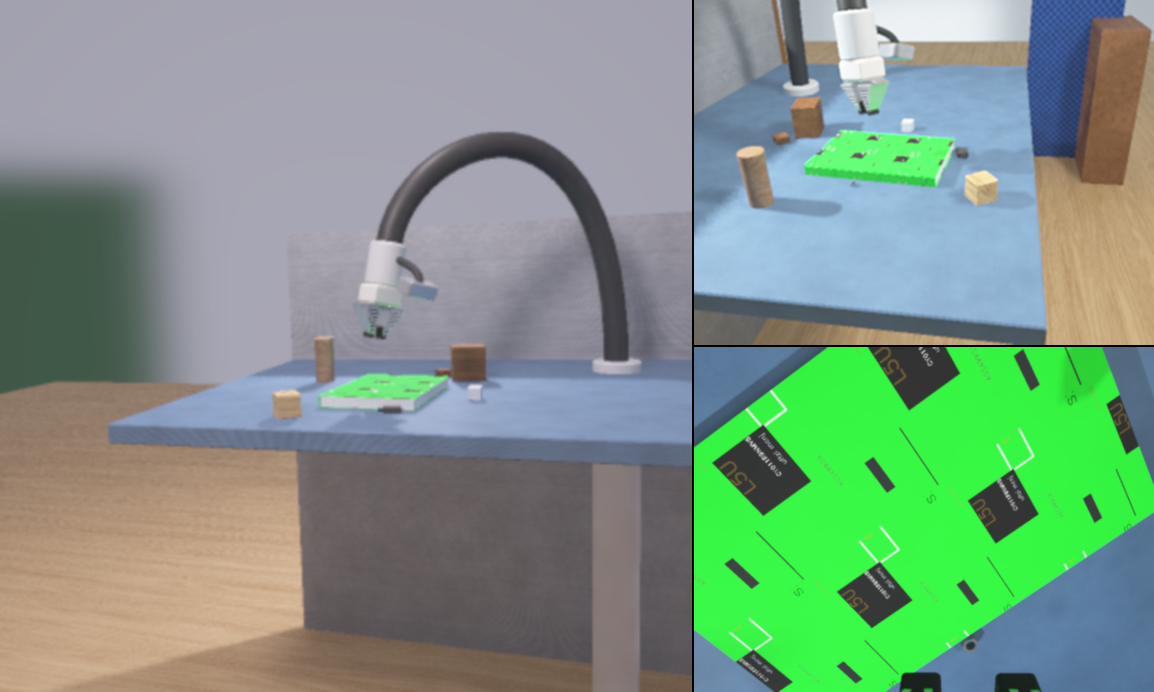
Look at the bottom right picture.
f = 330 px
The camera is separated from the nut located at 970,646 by 8.3 in.
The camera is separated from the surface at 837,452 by 5.6 in.
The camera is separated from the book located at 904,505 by 6.1 in.
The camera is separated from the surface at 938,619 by 7.1 in.
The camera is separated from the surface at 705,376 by 5.5 in.
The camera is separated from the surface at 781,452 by 5.4 in.
